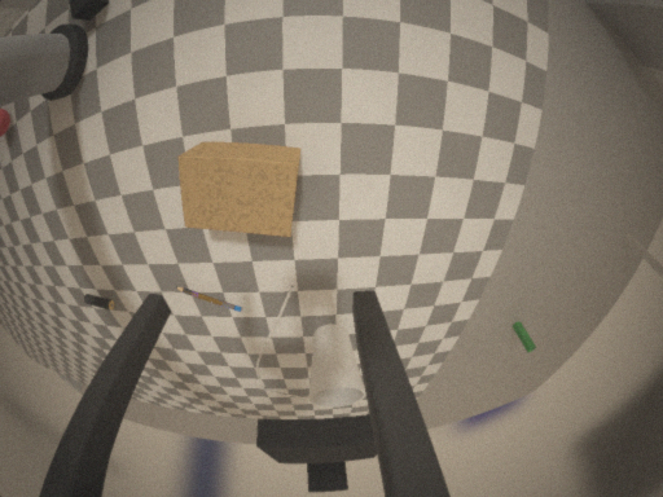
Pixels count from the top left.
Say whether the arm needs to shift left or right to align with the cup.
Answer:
right
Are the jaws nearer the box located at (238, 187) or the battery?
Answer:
box
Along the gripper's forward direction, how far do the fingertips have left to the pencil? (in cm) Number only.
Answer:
15.2
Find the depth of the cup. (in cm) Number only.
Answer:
29.8
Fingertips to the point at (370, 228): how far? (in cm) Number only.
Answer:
19.5
